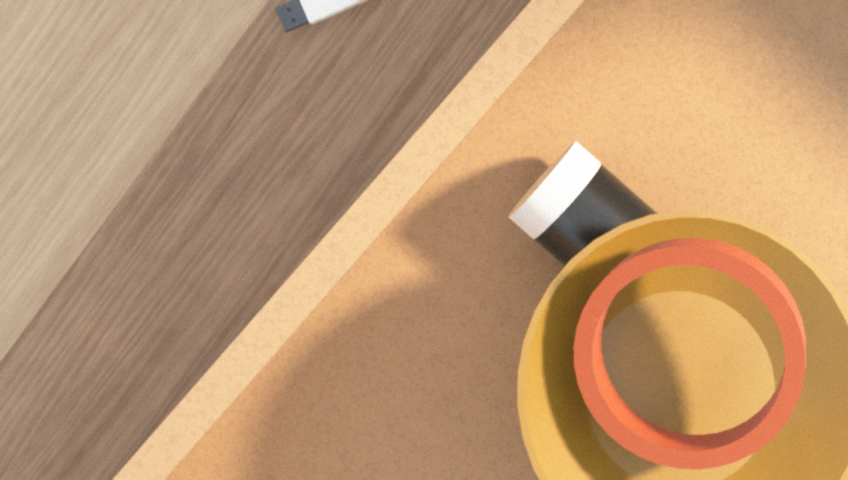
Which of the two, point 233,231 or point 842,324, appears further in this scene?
point 233,231

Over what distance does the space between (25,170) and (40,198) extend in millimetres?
36

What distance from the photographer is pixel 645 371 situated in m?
0.585

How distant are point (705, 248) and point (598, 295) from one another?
47mm

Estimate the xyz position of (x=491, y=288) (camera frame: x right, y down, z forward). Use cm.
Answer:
(3.2, 2.3, 64.0)

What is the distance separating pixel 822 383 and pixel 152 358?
30.6cm

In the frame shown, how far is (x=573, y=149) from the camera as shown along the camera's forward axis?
601 millimetres

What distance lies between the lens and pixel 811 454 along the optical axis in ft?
1.906

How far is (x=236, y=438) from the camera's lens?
0.643m

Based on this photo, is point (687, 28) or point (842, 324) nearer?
point (842, 324)

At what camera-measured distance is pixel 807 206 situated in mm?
638

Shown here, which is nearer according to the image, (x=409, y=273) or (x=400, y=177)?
(x=400, y=177)

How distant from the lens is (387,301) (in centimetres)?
64.0

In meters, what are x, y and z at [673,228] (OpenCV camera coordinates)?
(0.105, -0.005, 0.574)

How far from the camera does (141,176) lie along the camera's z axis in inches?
25.25

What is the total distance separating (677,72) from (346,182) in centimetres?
16.3

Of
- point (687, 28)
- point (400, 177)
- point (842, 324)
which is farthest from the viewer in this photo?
point (687, 28)

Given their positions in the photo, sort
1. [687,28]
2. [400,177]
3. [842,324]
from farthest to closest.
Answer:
1. [687,28]
2. [842,324]
3. [400,177]

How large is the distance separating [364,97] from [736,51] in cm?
17.5

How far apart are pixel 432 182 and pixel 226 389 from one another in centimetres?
19.6

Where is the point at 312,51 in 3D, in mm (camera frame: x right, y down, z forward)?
(-52, -88, 639)

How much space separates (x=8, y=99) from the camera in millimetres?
1545

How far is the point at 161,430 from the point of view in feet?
1.557
